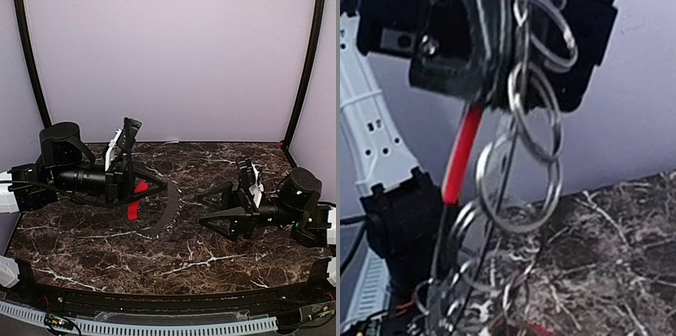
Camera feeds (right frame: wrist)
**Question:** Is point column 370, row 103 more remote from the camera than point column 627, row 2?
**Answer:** No

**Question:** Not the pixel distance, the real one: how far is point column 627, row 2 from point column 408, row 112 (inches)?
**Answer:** 14

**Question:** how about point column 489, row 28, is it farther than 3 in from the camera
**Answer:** Yes

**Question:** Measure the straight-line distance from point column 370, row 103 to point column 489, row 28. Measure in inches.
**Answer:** 17

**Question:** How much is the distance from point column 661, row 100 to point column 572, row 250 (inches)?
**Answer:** 11

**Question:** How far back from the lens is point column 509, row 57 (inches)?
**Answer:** 5

